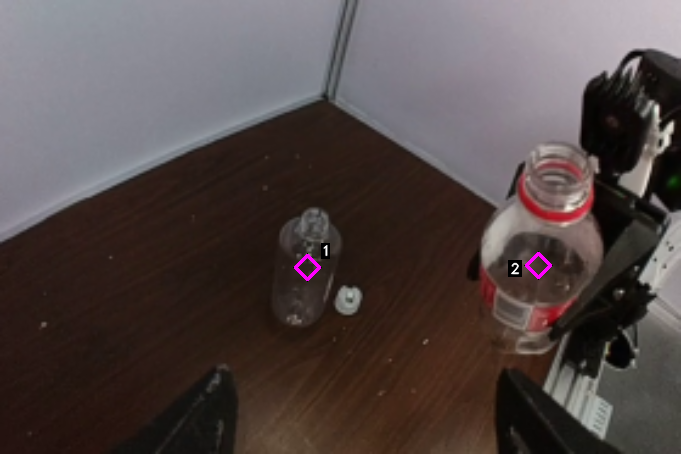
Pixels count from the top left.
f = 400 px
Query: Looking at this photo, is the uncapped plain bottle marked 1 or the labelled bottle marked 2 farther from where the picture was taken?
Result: The uncapped plain bottle
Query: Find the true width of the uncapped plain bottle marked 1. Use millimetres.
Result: 66 millimetres
